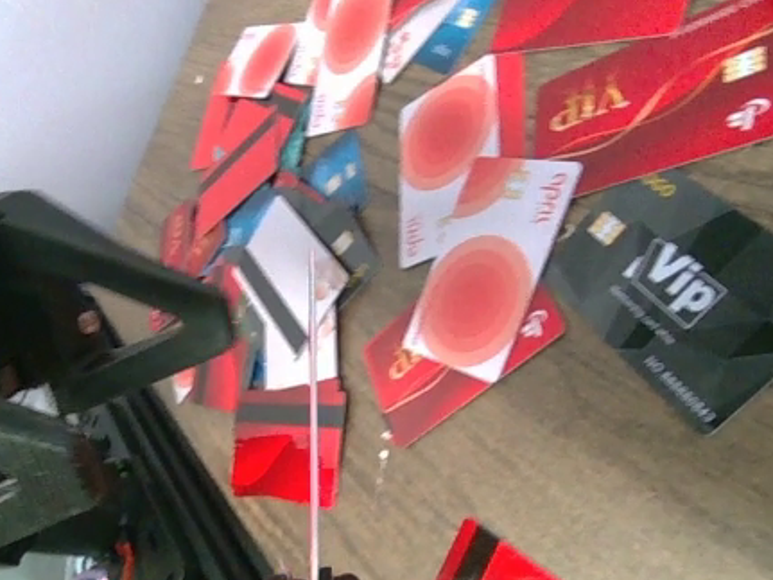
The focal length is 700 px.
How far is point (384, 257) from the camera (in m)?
0.329
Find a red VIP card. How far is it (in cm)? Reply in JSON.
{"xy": [675, 101], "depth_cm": 23.0}
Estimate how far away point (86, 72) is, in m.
0.618
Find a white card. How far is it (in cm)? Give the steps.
Position in the image: (476, 295)
Opposite edges: (448, 365), (530, 160)
Apparent size = √((530 − 448)² + (365 − 160)²) = 221 px
Physical size ≈ 8.5 cm
Depth = focal length × physical size ÷ apparent size = 700 × 8.5 ÷ 221 = 26.9 cm
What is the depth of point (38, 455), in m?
0.121
